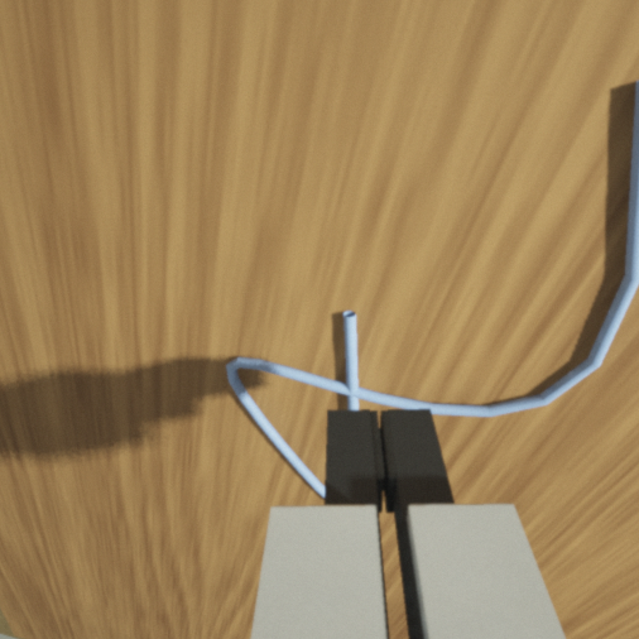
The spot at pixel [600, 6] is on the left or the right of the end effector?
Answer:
Right.
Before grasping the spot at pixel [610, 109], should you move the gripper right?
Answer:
Yes.
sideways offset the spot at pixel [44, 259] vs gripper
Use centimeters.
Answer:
12.8 cm to the left.
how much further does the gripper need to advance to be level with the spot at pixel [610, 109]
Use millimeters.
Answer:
34 mm.
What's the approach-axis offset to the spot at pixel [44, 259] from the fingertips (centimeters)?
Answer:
6.7 cm.
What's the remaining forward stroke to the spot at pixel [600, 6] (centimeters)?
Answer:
3.5 cm.
